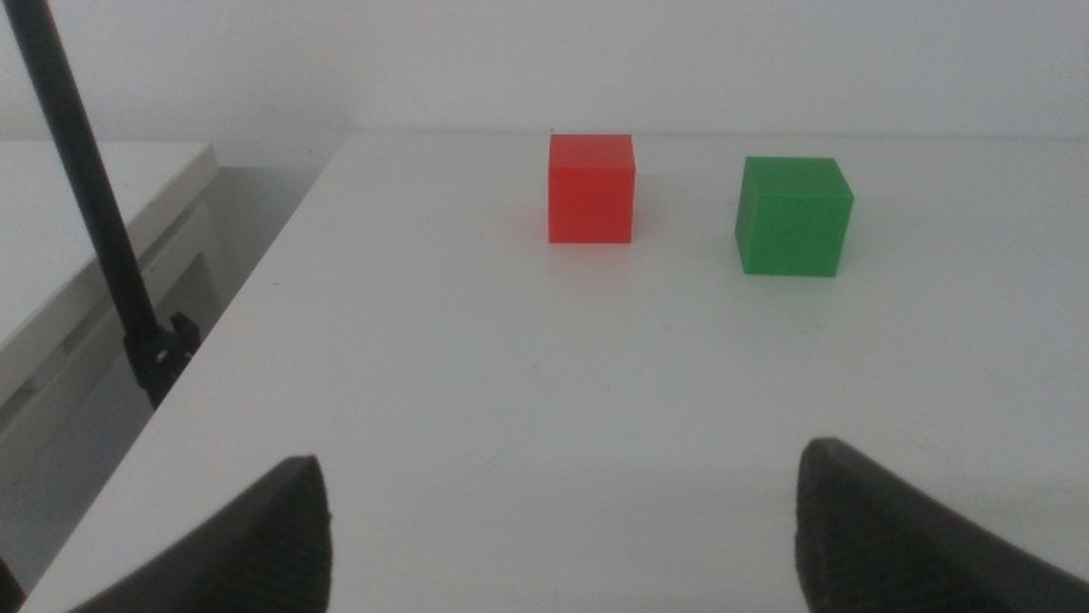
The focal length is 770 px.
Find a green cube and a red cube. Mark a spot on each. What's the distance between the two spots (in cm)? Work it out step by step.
Green cube: at (795, 215), depth ≈ 41.5 cm
Red cube: at (592, 188), depth ≈ 45.3 cm
Gap in the image plane ≈ 10.9 cm
Depth gap = 45.3 − 41.5 = 3.8 cm
Straight-line distance = √(gap in the image plane² + depth gap²) = √(10.9² + 3.8²) = 11.5 cm
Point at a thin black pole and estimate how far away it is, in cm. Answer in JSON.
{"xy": [94, 222], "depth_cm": 42.7}
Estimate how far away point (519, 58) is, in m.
0.586
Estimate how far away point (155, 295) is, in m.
0.543
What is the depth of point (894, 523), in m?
0.089
